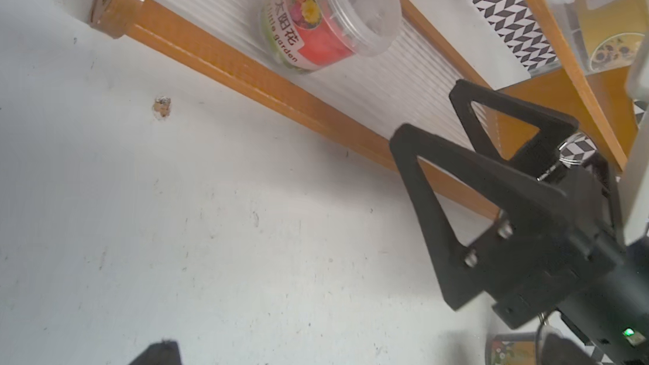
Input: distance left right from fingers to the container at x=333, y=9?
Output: Centering the tool tip on the container at x=333, y=9 calls for a sideways translation of 0.4 cm left.
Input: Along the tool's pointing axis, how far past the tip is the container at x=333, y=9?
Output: Only counting the approach direction, the container at x=333, y=9 is forward of the fingertip plane by 14.6 cm.
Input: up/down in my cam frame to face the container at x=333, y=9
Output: The gripper, to aim squarely at the container at x=333, y=9, must move in the image up.
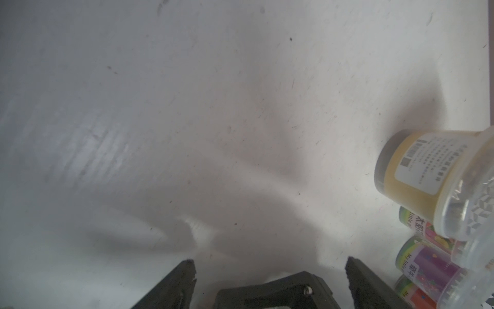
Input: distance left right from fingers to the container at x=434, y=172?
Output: Centering the tool tip on the container at x=434, y=172 calls for a sideways translation of 12.2 cm right.
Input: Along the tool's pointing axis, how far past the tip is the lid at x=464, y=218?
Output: Only counting the approach direction, the lid at x=464, y=218 is forward of the fingertip plane by 2.6 cm.
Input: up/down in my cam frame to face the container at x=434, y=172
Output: The gripper, to aim squarely at the container at x=434, y=172, must move in the image up.
